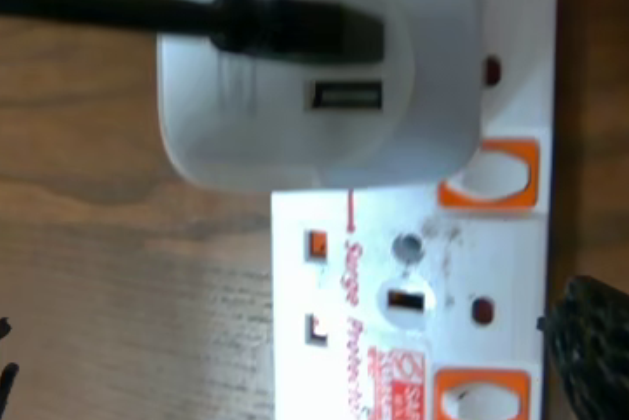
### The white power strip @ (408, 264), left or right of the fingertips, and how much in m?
0.037 m right

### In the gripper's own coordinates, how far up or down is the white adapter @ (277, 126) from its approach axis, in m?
0.028 m up

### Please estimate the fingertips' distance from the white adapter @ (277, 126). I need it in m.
0.040 m

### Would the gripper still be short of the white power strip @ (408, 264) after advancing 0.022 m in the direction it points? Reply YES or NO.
YES

